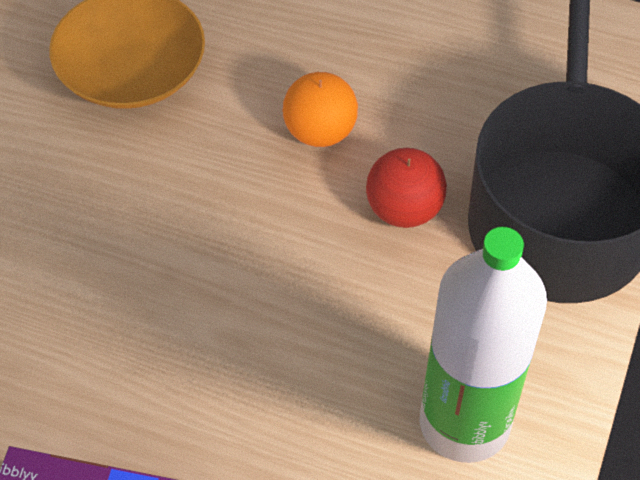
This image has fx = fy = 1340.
| proximity winner the pot located at (564, 178) vs the bottle located at (481, 349) | bottle |
| proximity winner the bowl located at (127, 50) vs point (457, 435) | point (457, 435) |
| proximity winner point (130, 43) vs point (393, 461) | point (393, 461) |
